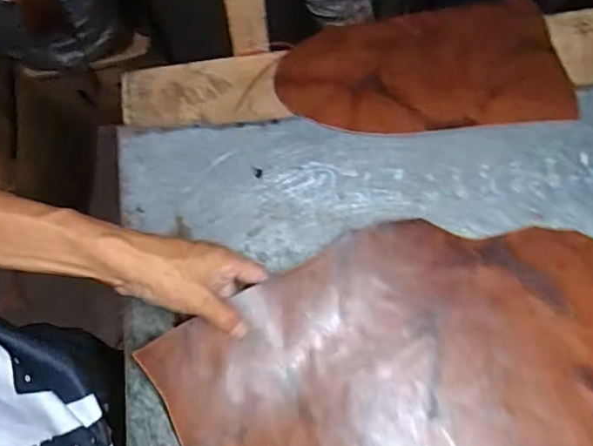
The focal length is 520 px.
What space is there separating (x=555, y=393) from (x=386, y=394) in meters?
0.14

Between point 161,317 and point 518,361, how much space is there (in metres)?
0.31

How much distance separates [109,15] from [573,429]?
4.085 ft

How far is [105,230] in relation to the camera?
37.5 cm

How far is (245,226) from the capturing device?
1.623ft

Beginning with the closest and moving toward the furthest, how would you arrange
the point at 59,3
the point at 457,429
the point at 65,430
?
1. the point at 65,430
2. the point at 457,429
3. the point at 59,3

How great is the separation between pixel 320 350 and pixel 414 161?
20.7cm

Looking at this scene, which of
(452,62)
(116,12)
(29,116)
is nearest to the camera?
(452,62)

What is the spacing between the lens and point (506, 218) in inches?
19.69

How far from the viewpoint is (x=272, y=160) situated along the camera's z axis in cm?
51.4

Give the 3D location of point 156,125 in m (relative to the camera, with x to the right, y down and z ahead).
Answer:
(-0.145, -0.100, 0.530)

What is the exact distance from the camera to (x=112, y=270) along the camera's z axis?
37.6cm

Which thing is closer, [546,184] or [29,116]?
[546,184]

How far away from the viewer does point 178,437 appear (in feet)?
1.39

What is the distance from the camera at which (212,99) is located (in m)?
0.53

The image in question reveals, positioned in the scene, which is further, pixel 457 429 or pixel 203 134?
pixel 203 134

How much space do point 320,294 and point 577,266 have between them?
23.4 cm

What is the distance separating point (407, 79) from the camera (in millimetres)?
543

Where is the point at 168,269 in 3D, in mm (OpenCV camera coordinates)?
(-95, 35, 382)

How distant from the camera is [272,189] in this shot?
1.665 ft

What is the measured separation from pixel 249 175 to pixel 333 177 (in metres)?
0.08

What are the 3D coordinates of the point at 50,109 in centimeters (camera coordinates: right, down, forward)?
(-69.5, -32.0, 143.5)

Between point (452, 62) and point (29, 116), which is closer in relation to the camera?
point (452, 62)
